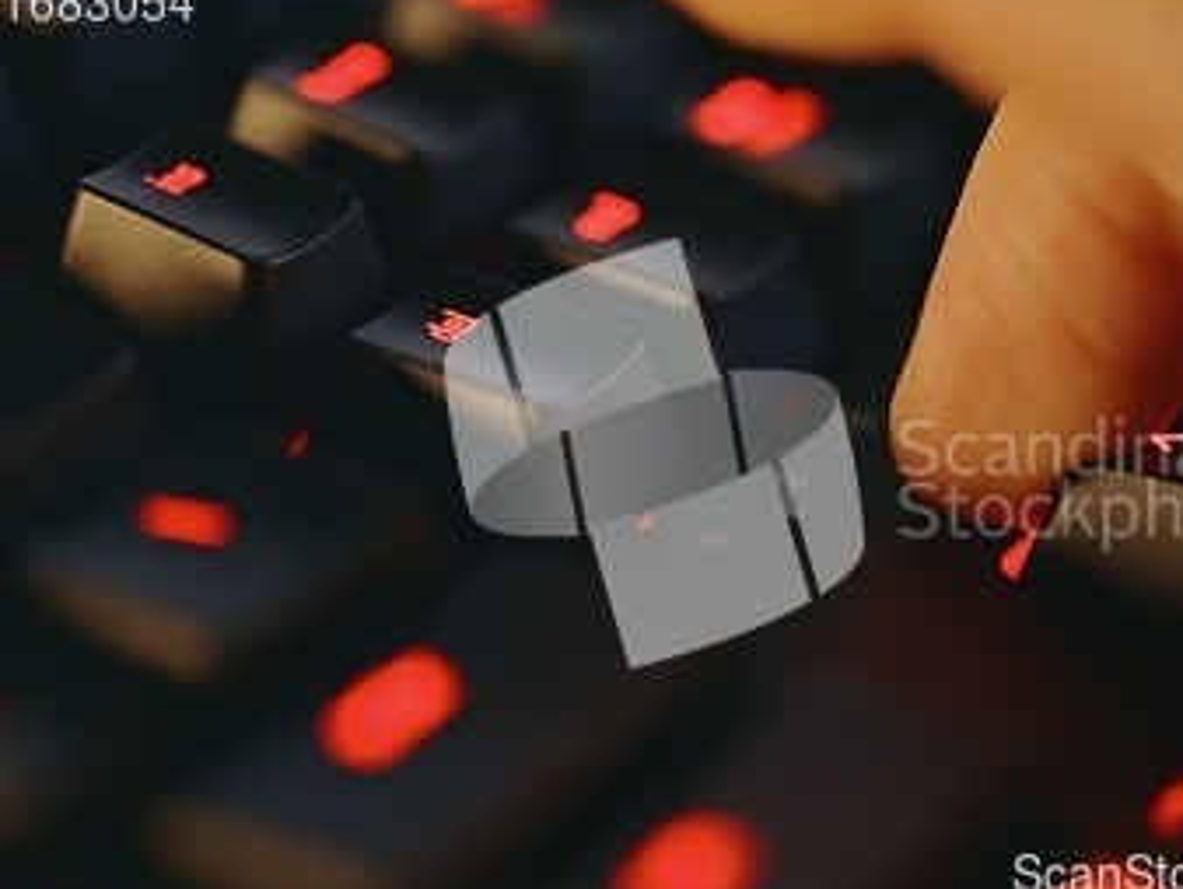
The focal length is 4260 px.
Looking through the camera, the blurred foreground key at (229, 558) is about 8.4 inches away.
